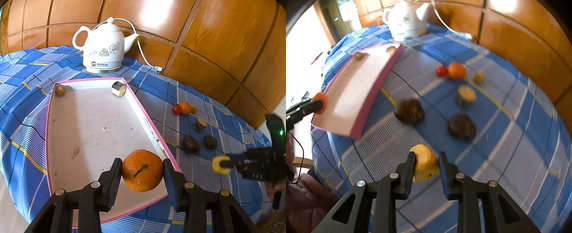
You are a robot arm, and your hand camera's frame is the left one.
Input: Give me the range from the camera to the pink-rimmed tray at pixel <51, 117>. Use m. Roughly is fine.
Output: The depth is 0.19 m.
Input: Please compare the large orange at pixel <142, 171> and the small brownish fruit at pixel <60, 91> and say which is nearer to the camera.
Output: Closer: the large orange
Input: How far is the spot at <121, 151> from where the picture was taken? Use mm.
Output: Around 199 mm.
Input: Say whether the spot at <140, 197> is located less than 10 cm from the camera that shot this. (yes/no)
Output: no
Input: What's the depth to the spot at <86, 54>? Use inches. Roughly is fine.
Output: Depth: 14 in.
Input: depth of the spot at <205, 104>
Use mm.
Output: Close to 473 mm.
